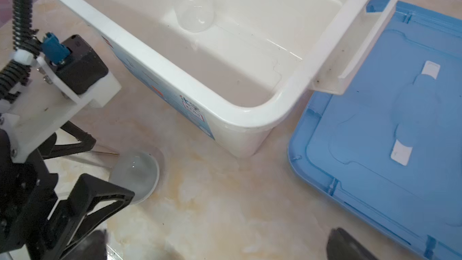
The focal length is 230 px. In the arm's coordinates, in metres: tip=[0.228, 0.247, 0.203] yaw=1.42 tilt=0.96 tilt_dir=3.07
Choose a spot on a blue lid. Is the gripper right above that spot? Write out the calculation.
Blue lid: at (422, 148)
Going straight down, the gripper lands at: (232, 241)
Error right in the image ≈ 0.241 m
Error up in the image ≈ 0.094 m
Image right, in the arm's axes = (cos(yaw), sin(yaw)) = (cos(1.42), sin(1.42)) = (0.150, 0.989)
Image up, in the arm's axes = (-sin(yaw), cos(yaw)) = (-0.989, 0.150)
Move = error right × image right + error up × image up = 0.241 × (0.150, 0.989) + 0.094 × (-0.989, 0.150) = (-0.057, 0.252) m
Goal = tip + move = (0.228, 0.247) + (-0.057, 0.252) = (0.171, 0.499) m
Length of the move = √((-0.057)² + 0.252²) = 0.258 m
Lined up (within 0.02 m)? 0.258 ≥ 0.02, so no
